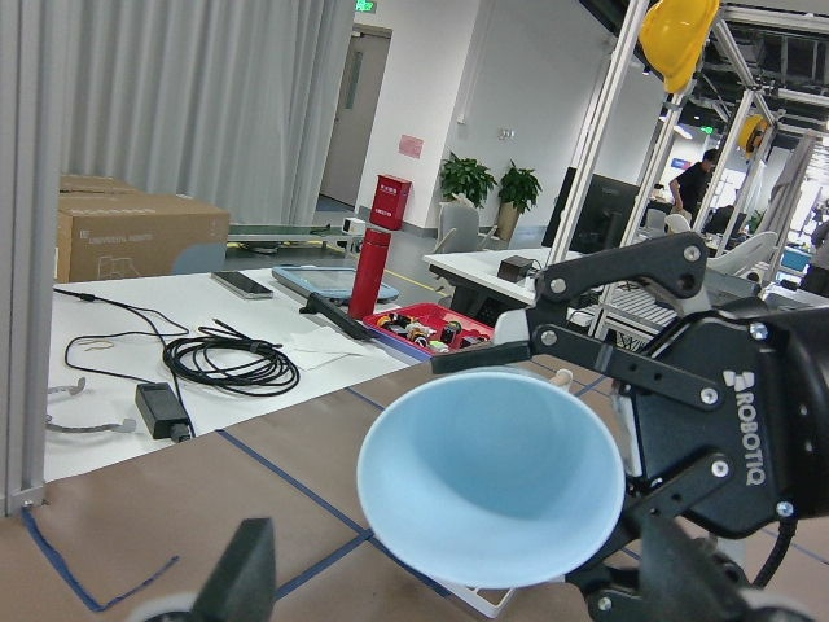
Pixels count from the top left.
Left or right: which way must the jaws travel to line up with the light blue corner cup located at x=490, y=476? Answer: right
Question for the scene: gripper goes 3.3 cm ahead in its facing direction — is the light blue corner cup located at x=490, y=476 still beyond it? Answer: yes
